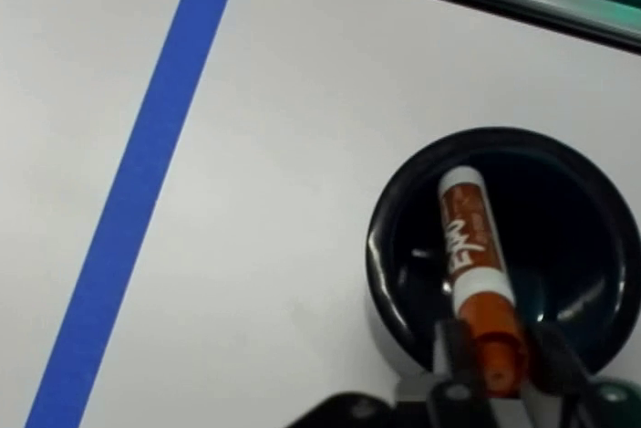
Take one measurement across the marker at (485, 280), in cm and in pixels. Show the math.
Physical size ≈ 1.6 cm
Opposite edges: (451, 289), (507, 275)
Size in pixels = √((507 − 451)² + (289 − 275)²) = 58 px
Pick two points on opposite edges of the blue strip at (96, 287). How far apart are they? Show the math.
Physical size ≈ 2.3 cm
Opposite edges: (76, 280), (122, 296)
Size in pixels = √((122 − 76)² + (296 − 280)²) = 49 px
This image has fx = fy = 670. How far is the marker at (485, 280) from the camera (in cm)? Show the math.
Distance from the camera = focal length × physical size ÷ size in pixels = 670 × 1.6 ÷ 58 = 18.5 cm
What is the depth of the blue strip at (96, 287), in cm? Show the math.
Distance from the camera = focal length × physical size ÷ size in pixels = 670 × 2.3 ÷ 49 = 31.4 cm
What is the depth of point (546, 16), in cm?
36.8
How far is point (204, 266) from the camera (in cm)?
32.8
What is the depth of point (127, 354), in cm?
31.8
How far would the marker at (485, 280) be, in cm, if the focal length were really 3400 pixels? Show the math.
Distance from the camera = focal length × physical size ÷ size in pixels = 3400 × 1.6 ÷ 58 = 93.8 cm
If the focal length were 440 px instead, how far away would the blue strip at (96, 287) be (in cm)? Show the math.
Distance from the camera = focal length × physical size ÷ size in pixels = 440 × 2.3 ÷ 49 = 20.7 cm
